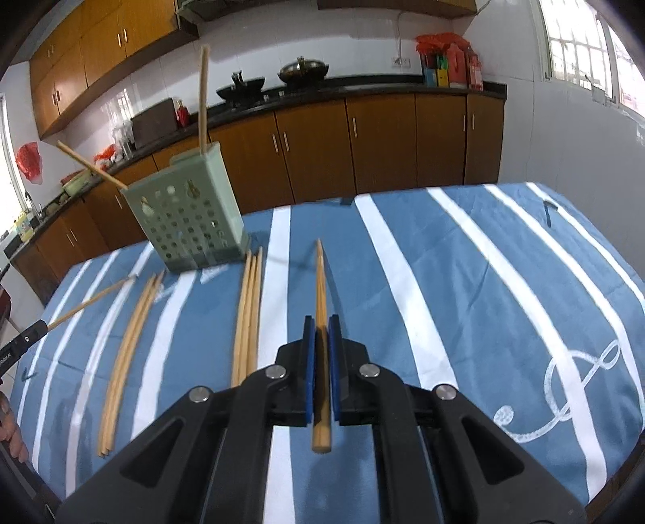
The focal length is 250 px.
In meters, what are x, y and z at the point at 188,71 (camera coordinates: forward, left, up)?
(1.230, 0.995, 1.436)

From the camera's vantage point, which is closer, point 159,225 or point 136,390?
point 136,390

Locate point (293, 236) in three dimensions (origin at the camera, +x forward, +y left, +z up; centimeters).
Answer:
(33.8, 3.8, 3.6)

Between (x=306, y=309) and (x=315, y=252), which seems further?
(x=315, y=252)

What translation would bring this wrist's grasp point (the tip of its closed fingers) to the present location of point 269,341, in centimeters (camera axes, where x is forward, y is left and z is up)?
(8.6, 4.8, -3.5)

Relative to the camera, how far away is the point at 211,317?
24.5cm

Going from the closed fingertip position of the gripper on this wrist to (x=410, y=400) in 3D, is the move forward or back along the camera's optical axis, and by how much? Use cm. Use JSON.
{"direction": "back", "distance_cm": 7.0}

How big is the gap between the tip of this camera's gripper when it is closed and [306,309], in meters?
0.110

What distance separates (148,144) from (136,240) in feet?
2.511

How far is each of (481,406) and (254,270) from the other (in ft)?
0.888

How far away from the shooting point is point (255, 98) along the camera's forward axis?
4.096 ft

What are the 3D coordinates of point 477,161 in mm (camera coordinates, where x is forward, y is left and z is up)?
(1398, -1115, 725)

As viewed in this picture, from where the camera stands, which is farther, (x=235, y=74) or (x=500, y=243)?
(x=235, y=74)

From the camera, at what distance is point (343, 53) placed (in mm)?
1333

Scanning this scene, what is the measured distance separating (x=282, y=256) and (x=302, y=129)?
1.149m

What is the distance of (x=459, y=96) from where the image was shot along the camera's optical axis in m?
1.103

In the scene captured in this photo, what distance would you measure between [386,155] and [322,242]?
4.156 ft

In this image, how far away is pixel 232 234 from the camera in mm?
289

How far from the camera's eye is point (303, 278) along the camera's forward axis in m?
0.272

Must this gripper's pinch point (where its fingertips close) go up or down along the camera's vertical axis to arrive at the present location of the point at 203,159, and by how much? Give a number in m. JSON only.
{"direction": "up", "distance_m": 0.143}

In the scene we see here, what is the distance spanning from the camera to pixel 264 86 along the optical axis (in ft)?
4.716

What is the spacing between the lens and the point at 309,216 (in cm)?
37.2

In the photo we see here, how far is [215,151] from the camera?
0.241 meters

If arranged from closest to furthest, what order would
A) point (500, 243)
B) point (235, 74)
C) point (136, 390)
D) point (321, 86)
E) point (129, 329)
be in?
point (136, 390), point (129, 329), point (500, 243), point (235, 74), point (321, 86)

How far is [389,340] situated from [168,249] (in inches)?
11.57

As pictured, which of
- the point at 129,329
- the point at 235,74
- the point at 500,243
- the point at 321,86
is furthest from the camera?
the point at 321,86

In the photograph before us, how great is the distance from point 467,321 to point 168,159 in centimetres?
155.9
